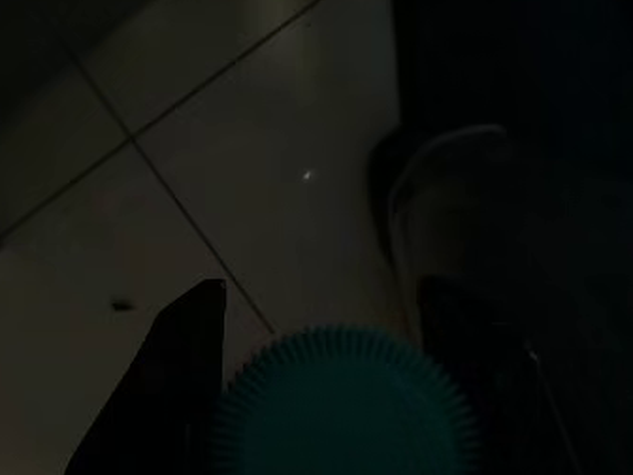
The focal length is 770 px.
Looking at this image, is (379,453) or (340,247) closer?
(379,453)

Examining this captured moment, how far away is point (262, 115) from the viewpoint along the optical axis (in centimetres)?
62.1

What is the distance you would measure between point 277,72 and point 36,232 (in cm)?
24.9

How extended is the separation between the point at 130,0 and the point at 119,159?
5.10 inches

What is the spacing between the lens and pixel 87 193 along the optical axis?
2.092 ft

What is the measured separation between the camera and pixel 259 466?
0.075m

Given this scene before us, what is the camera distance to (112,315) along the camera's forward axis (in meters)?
0.661

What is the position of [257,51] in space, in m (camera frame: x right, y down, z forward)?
(-0.048, -0.150, 0.609)

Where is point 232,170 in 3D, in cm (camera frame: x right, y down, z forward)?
(-7.0, -5.6, 63.1)

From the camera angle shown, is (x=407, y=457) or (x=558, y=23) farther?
(x=558, y=23)

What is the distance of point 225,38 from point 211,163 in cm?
10.2

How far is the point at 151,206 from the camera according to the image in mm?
639

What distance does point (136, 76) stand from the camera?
2.018 feet

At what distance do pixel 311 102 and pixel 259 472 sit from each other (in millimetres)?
559

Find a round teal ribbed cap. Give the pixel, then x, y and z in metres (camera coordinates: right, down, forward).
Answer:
[347,474], at (0.003, 0.023, 0.074)

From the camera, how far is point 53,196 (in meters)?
0.639

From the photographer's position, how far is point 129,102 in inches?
24.41

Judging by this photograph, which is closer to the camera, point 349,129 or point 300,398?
point 300,398
